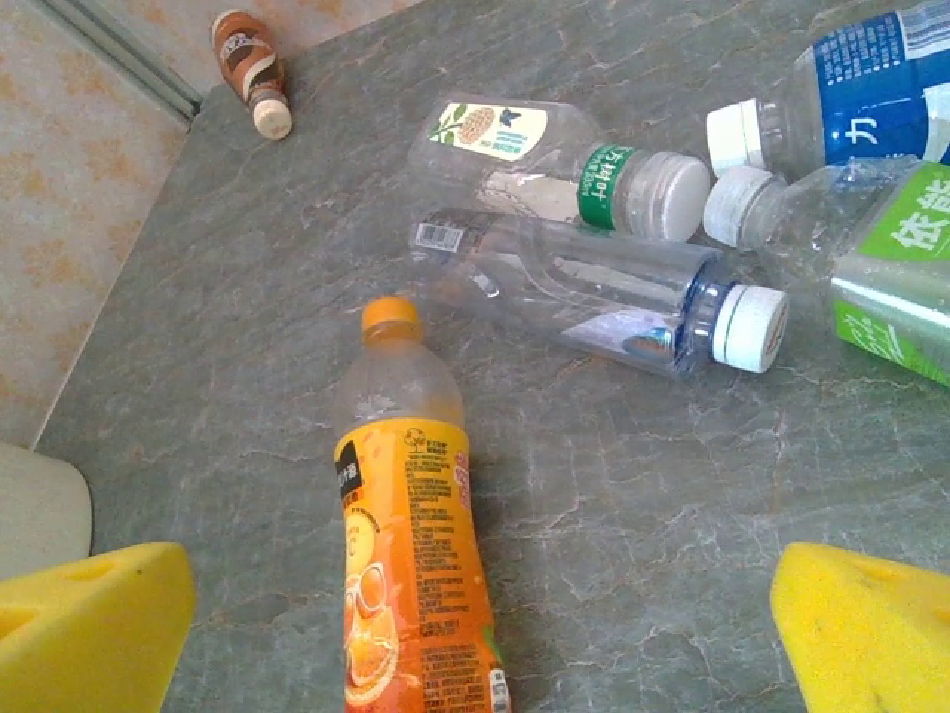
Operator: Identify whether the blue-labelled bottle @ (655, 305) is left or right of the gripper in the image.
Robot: It's right for the blue-labelled bottle @ (655, 305).
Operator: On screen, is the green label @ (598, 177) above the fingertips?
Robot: Yes.
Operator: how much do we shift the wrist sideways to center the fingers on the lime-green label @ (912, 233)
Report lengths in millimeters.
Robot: Around 135 mm to the right.
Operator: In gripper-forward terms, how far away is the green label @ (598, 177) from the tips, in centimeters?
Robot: That'd be 20.5 cm.
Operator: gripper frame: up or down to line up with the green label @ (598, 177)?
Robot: It's up.
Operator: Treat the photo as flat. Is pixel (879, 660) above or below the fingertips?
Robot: Pixel (879, 660) appears below the fingertips in the photo.
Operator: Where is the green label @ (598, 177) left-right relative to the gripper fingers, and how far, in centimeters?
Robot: That's 5.4 cm to the right.
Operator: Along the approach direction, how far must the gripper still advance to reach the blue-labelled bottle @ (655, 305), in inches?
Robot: 5.5 in.
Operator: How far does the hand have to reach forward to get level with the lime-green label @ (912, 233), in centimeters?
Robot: Something like 11.0 cm.
